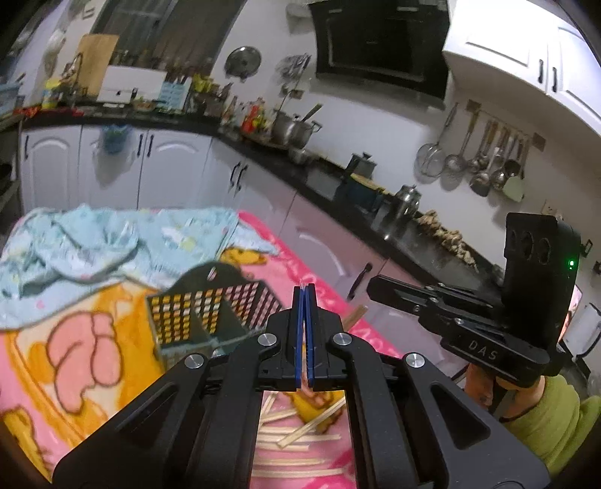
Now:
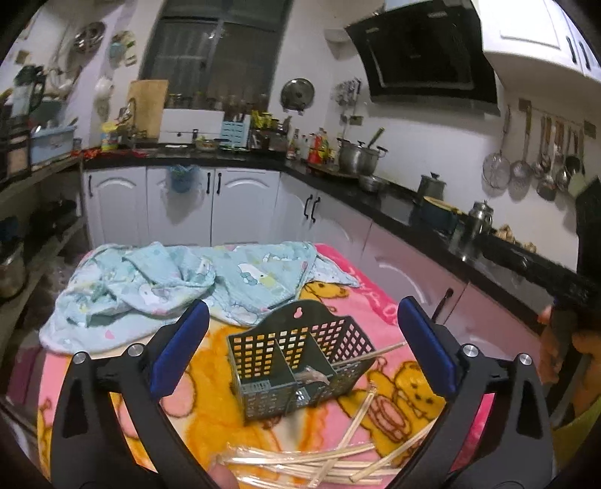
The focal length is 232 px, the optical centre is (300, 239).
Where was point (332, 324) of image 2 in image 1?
[246, 287]
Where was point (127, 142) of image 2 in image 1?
[67, 100]
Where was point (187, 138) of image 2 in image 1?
[125, 97]
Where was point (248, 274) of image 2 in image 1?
[169, 238]
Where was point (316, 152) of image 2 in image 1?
[250, 120]
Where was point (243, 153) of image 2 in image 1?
[178, 116]
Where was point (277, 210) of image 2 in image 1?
[204, 176]
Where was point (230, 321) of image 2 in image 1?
[150, 284]
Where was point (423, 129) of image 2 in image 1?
[362, 111]
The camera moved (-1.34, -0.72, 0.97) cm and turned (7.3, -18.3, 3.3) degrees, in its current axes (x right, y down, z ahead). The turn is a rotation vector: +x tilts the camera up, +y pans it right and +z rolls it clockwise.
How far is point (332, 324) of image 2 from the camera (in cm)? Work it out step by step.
Match in image 1: (246, 287)
Lens distortion: small
Without the rotation = (246, 287) rotated by (-7.3, 18.3, -3.3) degrees = (324, 319)
Disparity in x = 324 - 332 = -8 px, too small to triangulate
Estimated depth ≈ 30.9 cm
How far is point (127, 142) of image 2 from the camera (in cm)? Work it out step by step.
Match in image 1: (67, 100)
Lens distortion: too large to triangulate
Estimated depth ≈ 118.4 cm
